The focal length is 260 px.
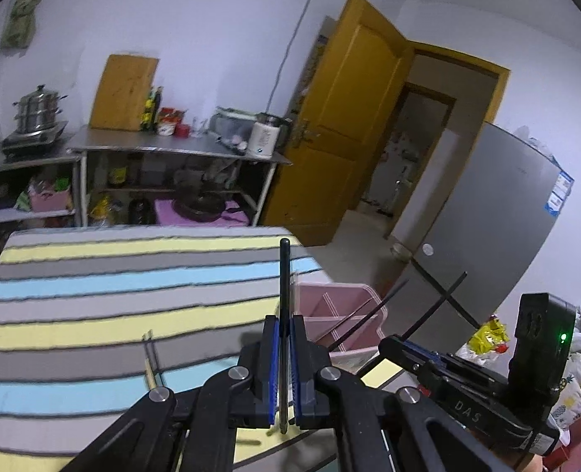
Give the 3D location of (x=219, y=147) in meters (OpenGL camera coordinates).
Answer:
(-0.373, 0.477, -1.276)

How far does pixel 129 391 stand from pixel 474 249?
47.34 inches

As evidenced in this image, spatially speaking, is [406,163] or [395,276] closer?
[395,276]

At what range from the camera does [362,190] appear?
3.467m

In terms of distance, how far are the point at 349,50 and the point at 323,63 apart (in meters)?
0.225

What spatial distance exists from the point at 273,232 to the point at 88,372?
576 millimetres

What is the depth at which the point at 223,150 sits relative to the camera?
1.252 m

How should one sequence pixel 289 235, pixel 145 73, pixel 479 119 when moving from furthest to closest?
pixel 479 119, pixel 145 73, pixel 289 235

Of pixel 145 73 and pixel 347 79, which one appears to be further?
pixel 347 79

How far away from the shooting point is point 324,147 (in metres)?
1.648

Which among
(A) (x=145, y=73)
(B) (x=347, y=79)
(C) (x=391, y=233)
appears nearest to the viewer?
(A) (x=145, y=73)

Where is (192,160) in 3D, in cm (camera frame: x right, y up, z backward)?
(-61.1, 48.3, -148.8)

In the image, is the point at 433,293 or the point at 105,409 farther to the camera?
the point at 433,293

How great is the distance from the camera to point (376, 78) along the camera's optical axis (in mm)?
1492

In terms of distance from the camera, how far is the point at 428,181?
2.628m

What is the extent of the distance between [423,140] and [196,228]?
375.8 centimetres

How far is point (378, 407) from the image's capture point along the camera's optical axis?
0.197ft

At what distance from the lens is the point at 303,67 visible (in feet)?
5.113

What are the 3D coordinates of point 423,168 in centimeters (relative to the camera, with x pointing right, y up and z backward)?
(157.1, 82.1, -267.3)

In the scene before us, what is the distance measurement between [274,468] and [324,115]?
1.670 m

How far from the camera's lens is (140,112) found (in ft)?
3.676

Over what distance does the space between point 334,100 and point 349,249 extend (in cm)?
145.2

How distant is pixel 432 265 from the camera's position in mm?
1055
